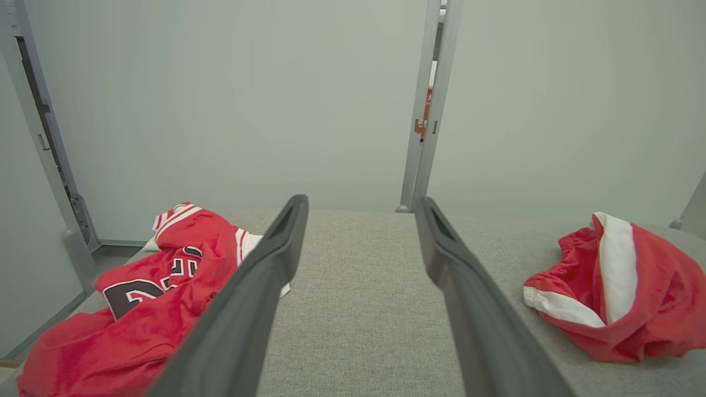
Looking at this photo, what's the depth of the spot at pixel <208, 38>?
24.6 inches
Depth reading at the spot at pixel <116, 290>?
9.5 inches
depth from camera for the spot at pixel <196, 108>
26.9 inches
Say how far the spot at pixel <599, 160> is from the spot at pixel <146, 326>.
42.9 inches
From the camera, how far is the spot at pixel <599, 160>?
30.7 inches
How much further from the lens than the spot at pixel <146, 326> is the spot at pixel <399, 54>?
17.4 inches
